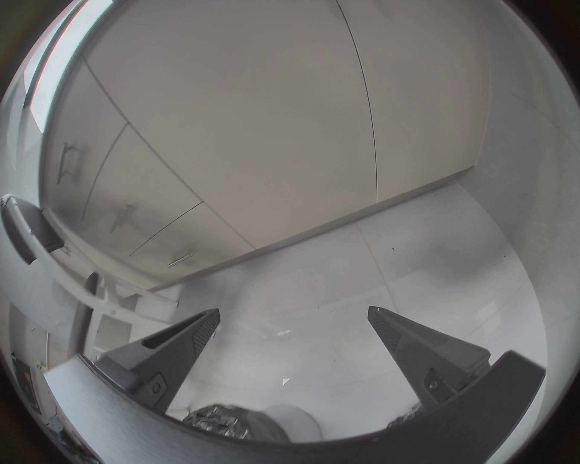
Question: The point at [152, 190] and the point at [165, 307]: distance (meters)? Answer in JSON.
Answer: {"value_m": 0.734}

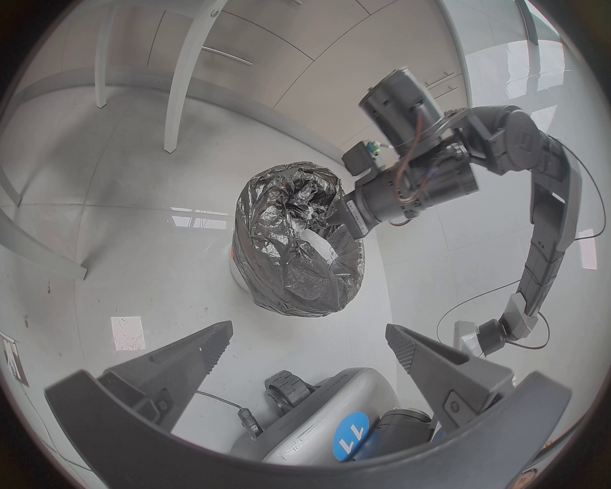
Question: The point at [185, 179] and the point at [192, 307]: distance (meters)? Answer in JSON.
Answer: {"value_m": 0.319}

